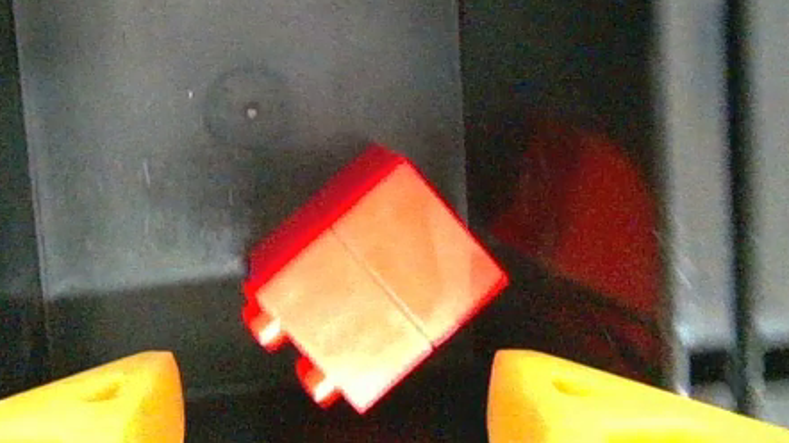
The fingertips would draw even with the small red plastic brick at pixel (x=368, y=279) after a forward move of 0.04 meters.
